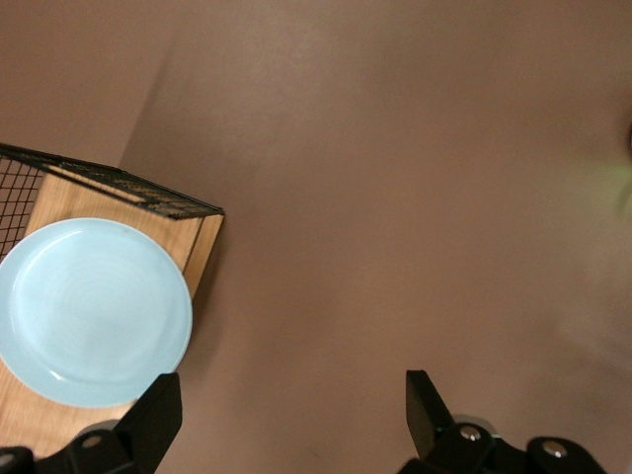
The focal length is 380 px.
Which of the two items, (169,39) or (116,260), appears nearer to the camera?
(116,260)

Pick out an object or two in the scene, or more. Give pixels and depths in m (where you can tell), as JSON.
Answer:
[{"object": "basket", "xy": [118, 183]}, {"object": "plate", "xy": [89, 311], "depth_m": 0.377}]

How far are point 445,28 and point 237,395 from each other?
61.4 centimetres

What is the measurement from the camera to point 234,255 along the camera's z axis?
54.5 centimetres

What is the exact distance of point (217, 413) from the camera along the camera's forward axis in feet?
1.862

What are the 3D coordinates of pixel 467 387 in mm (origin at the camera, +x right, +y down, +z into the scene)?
(235, 235, 599)

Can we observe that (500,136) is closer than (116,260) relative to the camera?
No

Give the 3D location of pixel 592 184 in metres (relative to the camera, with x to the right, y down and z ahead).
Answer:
(0.425, -0.084, 0.586)

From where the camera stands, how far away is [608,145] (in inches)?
22.91

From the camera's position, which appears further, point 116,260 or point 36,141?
point 36,141

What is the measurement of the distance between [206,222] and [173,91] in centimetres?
18.5

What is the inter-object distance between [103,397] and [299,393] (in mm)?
282

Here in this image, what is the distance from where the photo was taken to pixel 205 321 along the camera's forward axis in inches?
21.73

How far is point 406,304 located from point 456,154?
23.5 centimetres

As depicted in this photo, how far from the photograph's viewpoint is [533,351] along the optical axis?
0.604 m

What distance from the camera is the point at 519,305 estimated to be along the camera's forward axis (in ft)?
1.951

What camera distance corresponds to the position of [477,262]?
58.1 cm

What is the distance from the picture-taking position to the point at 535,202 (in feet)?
1.904
